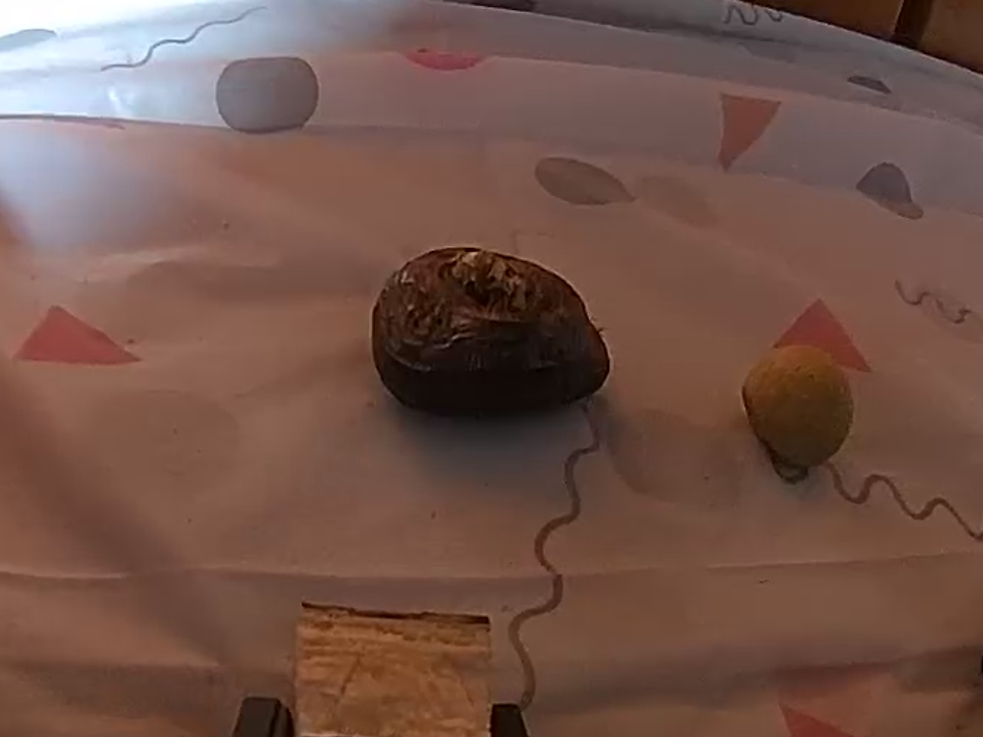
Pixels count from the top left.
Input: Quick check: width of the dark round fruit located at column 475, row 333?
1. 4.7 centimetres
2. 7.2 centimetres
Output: 1
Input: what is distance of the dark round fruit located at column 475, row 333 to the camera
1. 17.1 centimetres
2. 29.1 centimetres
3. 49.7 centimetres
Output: 1
